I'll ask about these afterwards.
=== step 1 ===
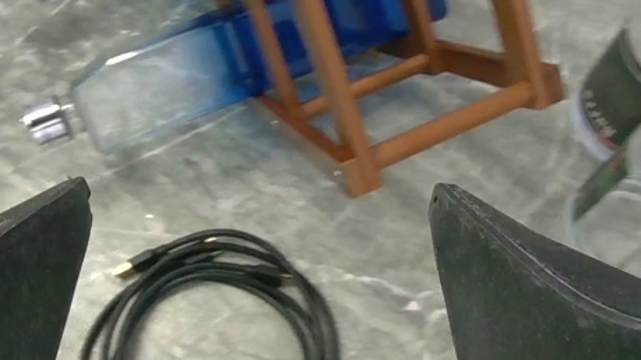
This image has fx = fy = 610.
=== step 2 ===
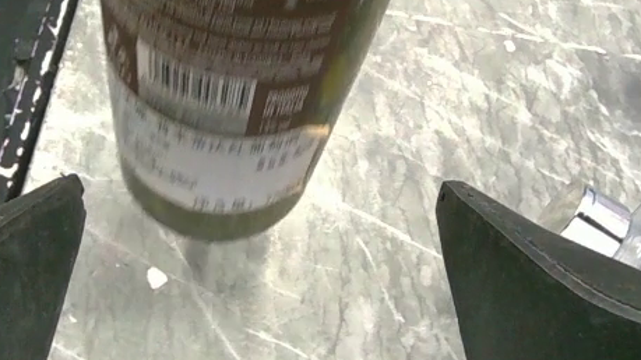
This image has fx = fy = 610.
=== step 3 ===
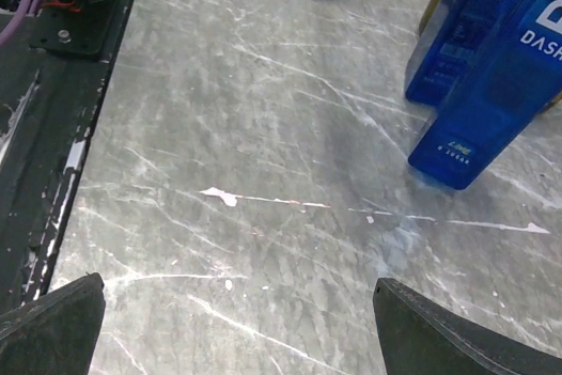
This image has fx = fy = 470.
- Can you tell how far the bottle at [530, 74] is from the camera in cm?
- approximately 32.2 centimetres
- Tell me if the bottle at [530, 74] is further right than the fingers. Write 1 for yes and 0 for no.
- 1
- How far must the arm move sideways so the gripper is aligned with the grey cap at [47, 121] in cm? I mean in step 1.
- left 15.0 centimetres
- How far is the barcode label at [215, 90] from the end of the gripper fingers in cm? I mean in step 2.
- approximately 2.9 centimetres
